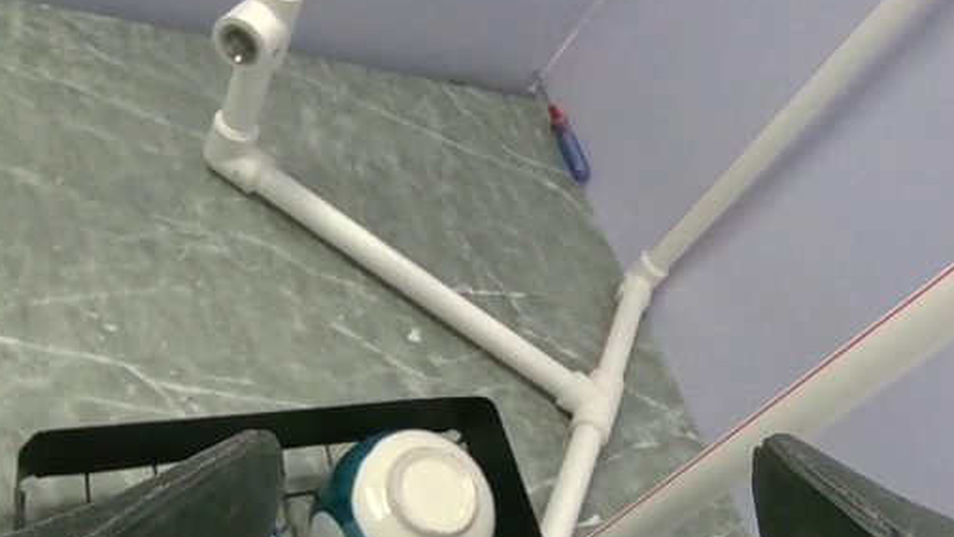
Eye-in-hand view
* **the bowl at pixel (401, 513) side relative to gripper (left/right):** left
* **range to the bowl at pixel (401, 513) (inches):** 18
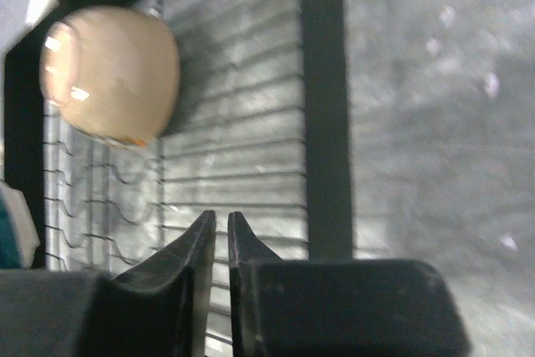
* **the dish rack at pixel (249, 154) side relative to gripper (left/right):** right
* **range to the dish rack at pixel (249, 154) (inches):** 9
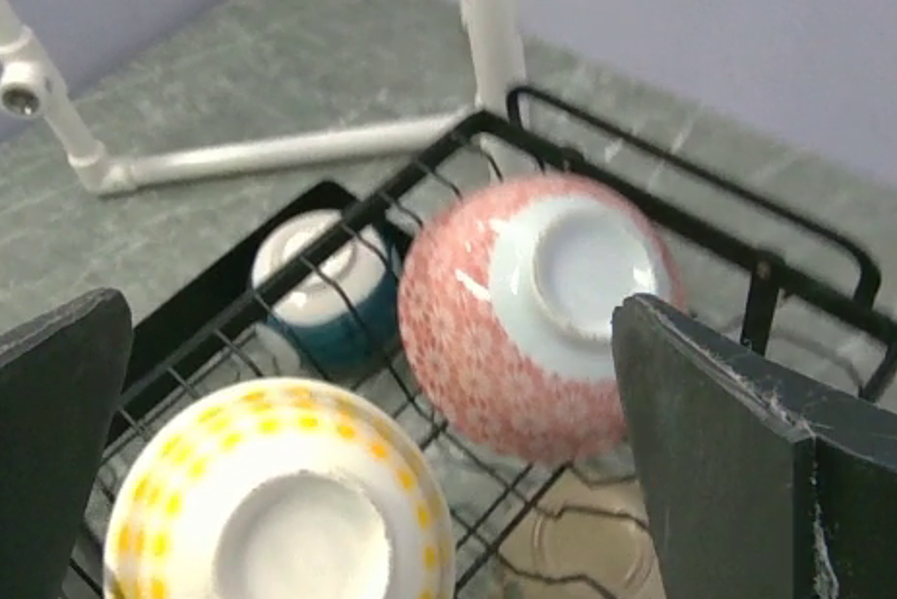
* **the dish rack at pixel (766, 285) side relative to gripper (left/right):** right
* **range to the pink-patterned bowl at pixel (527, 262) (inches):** 12
